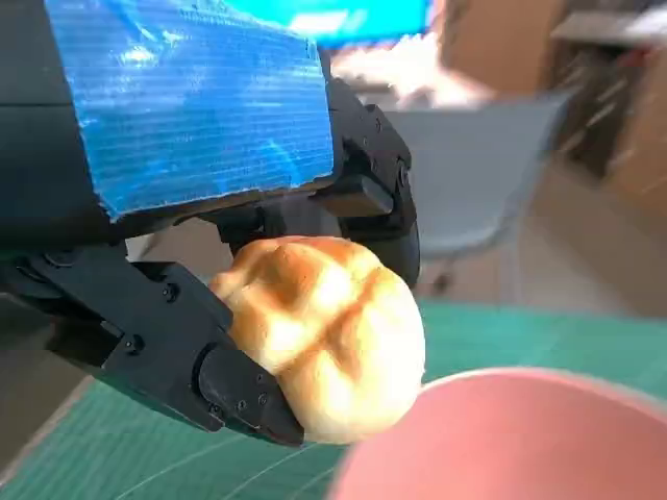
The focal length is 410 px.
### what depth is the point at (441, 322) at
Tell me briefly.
The point at (441, 322) is at a depth of 41.1 centimeters.

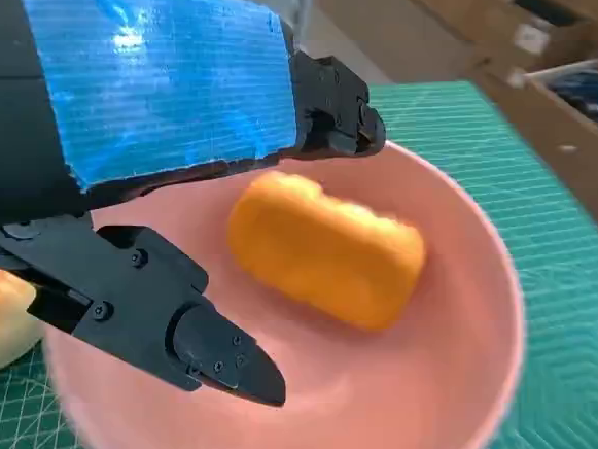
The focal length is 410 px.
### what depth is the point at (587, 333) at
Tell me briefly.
The point at (587, 333) is at a depth of 27.2 centimeters.

